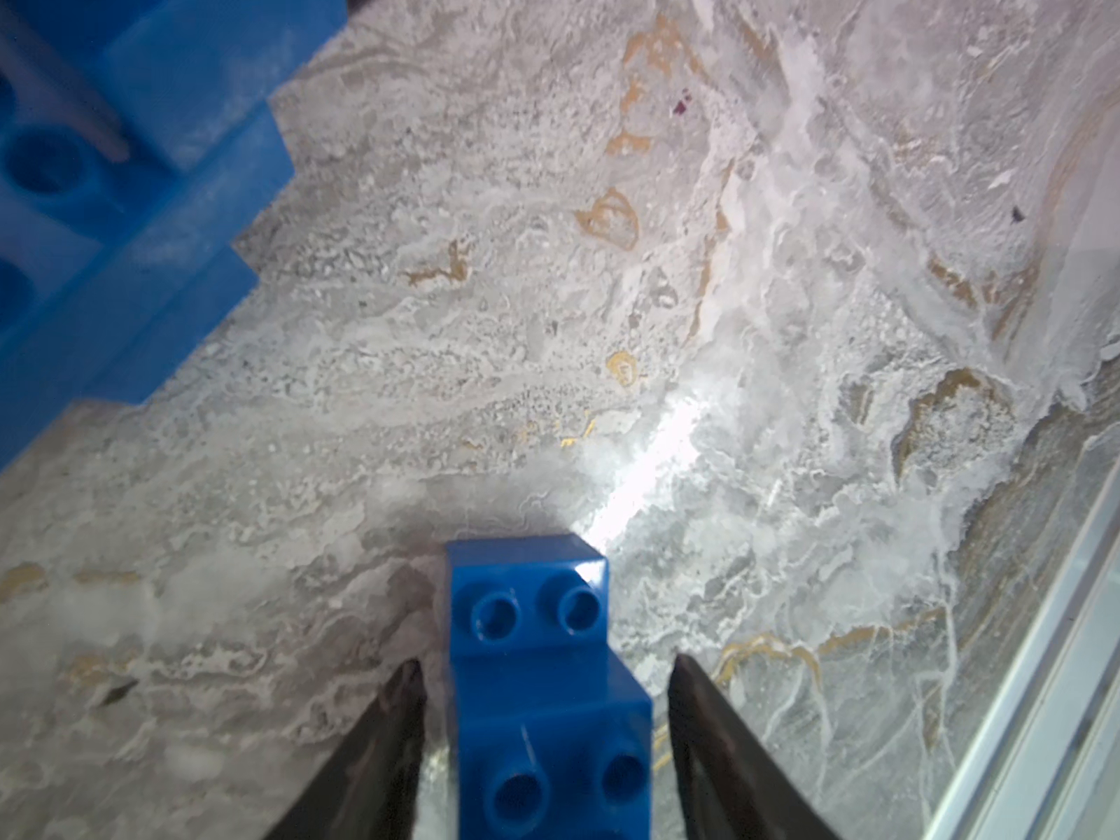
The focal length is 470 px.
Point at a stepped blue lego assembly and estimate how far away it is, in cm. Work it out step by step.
Position in the image: (551, 701)
Endpoints: (454, 696), (639, 685)
Size in pixels = √((639 - 454)² + (696 - 685)²) = 185 px
Real size ≈ 3.1 cm
Depth = focal length × real size / size in pixels = 470 × 3.1 / 185 = 7.9 cm
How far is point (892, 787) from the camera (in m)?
0.142
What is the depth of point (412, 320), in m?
0.105
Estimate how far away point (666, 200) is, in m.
0.122
